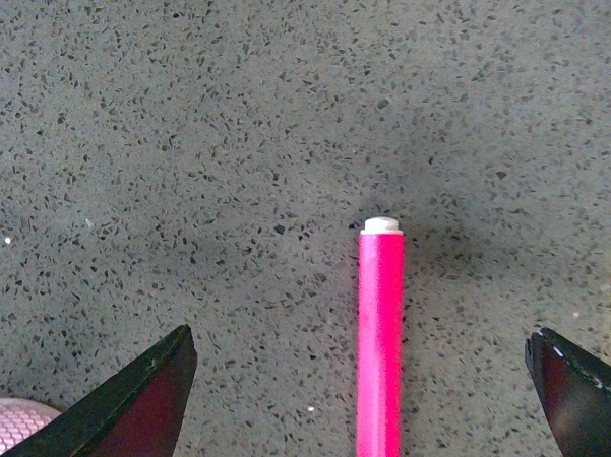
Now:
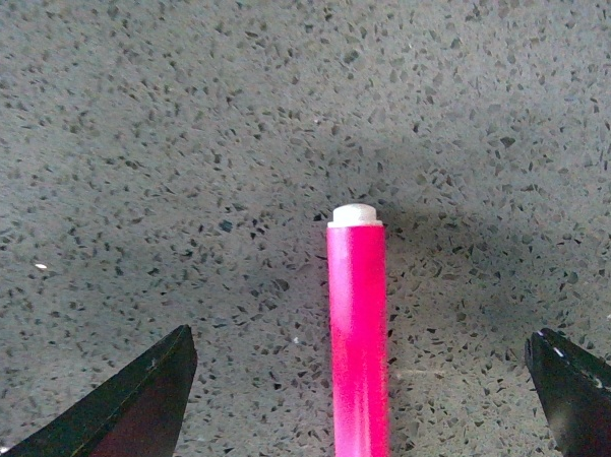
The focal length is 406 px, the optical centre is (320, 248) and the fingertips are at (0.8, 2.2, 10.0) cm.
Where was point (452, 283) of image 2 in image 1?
[454, 282]
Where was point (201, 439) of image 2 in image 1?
[250, 397]
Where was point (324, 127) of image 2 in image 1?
[360, 156]
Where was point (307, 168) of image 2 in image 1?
[345, 187]
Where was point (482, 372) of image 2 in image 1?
[474, 353]
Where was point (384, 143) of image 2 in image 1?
[406, 171]
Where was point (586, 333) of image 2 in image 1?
[557, 326]
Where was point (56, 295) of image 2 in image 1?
[142, 276]
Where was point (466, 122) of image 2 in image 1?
[469, 158]
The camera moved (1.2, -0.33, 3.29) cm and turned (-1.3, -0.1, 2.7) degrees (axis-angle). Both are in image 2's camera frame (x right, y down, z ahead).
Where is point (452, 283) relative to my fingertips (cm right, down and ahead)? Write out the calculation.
In image 1: (454, 282)
Lens distortion: small
With the camera's turn undone = (454, 282) rotated by (1.3, 0.1, -2.7) degrees = (456, 266)
Disparity in y = 266 - 283 = -17 px
Pixels from centre = 266 - 248 = 18 px
Depth = (focal length * move down - pixels from centre * move ahead) / disparity = (406 * (-0.33) - 18 * 3.29) / (-17) = (-133.98 - 59.22) / (-17) = -193.2 / (-17) = 11.4 cm
Right of the camera = (x - centre x) * depth / focal length = (452 - 320) * 11.4 / 406 = 3.7 cm
Down from the camera = (y - centre y) * depth / focal length = (283 - 248) * 11.4 / 406 = 1.0 cm
Offset = (right, down, depth) - fingertips = (3.7, 1.0, 11.4) - (0.8, 2.2, 10.0) = (2.9, -1.2, 1.4) cm
Between the fingers? no
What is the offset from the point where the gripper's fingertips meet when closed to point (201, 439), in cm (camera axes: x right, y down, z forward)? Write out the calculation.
In image 1: (250, 397)
Lens distortion: small
With the camera's turn undone = (250, 397) rotated by (1.3, 0.1, -2.7) degrees = (258, 390)
Disparity in x = 258 - 201 = 57 px
Pixels from centre = 258 - 320 = -62 px
Depth = (focal length * move right - pixels from centre * move ahead) / disparity = (406 * 1.2 - (-62) * 3.29) / 57 = (487.2 - (-203.98)) / 57 = 691.18 / 57 = 12.1 cm
Right of the camera = (x - centre x) * depth / focal length = (201 - 320) * 12.1 / 406 = -3.5 cm
Down from the camera = (y - centre y) * depth / focal length = (439 - 248) * 12.1 / 406 = 5.7 cm
Offset = (right, down, depth) - fingertips = (-3.5, 5.7, 12.1) - (0.8, 2.2, 10.0) = (-4.3, 3.5, 2.1) cm
Between the fingers? no
